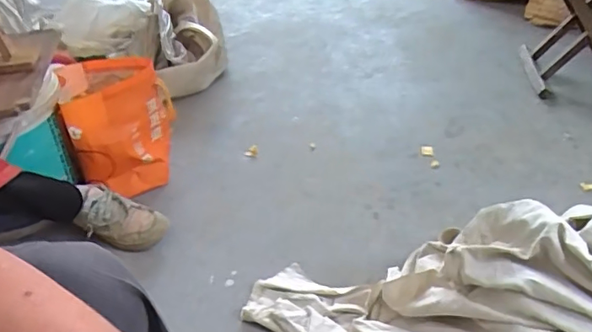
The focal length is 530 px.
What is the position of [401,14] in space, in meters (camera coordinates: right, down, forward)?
(0.381, -0.546, 1.913)

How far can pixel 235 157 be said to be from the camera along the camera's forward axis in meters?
1.263

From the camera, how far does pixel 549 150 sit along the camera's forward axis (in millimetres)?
1337

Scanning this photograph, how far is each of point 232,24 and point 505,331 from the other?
1.309 m

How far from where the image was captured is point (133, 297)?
0.384 m

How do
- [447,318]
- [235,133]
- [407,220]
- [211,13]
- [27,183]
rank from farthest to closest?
[211,13] → [235,133] → [407,220] → [27,183] → [447,318]

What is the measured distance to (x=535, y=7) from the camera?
83.33 inches

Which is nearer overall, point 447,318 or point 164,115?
point 447,318

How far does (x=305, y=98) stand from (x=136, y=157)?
48.8 cm

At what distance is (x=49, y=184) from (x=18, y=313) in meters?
0.803

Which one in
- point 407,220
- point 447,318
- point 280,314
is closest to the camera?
point 447,318

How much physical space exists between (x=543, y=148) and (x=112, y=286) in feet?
4.052

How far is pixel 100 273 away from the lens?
372 mm

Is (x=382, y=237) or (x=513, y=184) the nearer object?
(x=382, y=237)

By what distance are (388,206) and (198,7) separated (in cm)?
77.2

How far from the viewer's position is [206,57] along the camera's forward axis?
1415mm

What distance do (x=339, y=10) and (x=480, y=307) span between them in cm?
135.2

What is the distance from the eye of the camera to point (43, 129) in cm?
100.4

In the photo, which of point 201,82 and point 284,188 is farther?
point 201,82

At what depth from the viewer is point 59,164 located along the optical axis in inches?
41.84

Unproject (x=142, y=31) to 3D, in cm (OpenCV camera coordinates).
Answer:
(-41.1, -36.1, 142.5)

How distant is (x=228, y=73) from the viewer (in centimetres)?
156.8

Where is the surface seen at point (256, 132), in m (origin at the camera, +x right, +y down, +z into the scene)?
(-0.098, -0.083, 1.324)
